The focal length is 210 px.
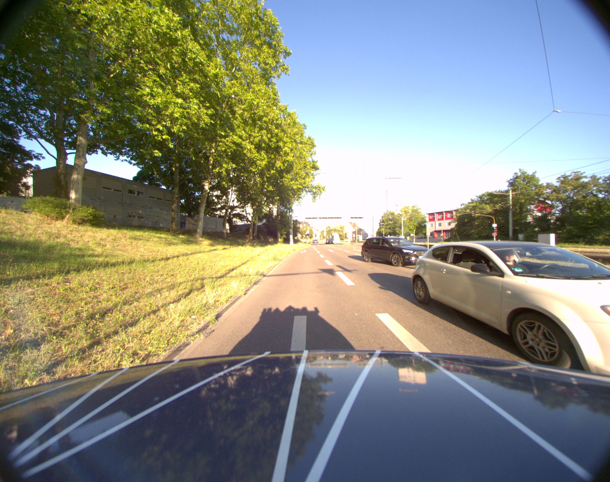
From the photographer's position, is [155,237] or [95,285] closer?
[95,285]

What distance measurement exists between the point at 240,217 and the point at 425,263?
45.4 meters

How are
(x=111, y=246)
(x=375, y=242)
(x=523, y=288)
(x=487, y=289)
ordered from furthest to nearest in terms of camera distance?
(x=375, y=242) → (x=111, y=246) → (x=487, y=289) → (x=523, y=288)

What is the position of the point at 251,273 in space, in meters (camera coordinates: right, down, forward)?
(-2.74, 1.50, 10.79)

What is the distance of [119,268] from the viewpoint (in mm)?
7154

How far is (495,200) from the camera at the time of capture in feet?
158

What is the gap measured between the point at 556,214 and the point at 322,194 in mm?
39256

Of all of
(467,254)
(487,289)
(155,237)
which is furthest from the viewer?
(155,237)

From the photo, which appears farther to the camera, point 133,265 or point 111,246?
point 111,246

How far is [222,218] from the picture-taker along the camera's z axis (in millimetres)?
41288

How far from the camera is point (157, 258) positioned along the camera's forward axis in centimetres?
1018

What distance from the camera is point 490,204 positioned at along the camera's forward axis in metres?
48.1

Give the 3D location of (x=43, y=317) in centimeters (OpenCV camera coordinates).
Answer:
(-464, 131, 378)

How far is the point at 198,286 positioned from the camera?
24.7ft

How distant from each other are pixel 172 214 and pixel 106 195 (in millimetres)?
6361

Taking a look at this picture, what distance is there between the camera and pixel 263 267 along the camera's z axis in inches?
502

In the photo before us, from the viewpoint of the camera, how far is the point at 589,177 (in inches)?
1444

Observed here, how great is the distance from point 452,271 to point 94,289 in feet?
28.2

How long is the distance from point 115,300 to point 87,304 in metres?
0.50

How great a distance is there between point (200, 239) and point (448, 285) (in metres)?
20.3

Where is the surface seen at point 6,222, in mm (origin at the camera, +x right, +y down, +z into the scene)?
(-11213, -785, 8018)

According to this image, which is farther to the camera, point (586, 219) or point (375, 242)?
point (586, 219)

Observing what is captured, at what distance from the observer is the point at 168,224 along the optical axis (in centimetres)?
3019
